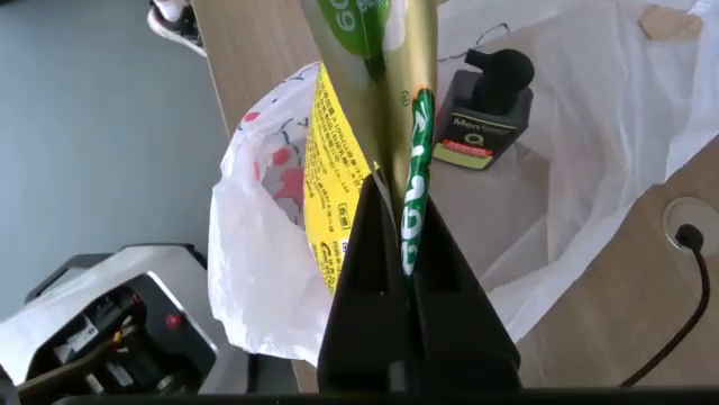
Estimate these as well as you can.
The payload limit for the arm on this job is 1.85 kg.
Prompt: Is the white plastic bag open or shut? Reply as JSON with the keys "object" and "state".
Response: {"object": "white plastic bag", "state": "open"}

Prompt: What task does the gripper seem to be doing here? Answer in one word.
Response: Bagging

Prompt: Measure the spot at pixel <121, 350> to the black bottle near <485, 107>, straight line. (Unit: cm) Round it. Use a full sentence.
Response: Taking depth into account, the spot at pixel <121, 350> and the black bottle near <485, 107> are 93 cm apart.

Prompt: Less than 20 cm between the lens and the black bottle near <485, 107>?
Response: no

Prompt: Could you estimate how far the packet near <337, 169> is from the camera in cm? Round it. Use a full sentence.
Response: The distance from the camera to the packet near <337, 169> comes out to 13 cm.

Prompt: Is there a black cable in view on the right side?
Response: Yes, there is a black cable.

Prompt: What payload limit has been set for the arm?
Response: The arm's payload limit is 1.85 kg.

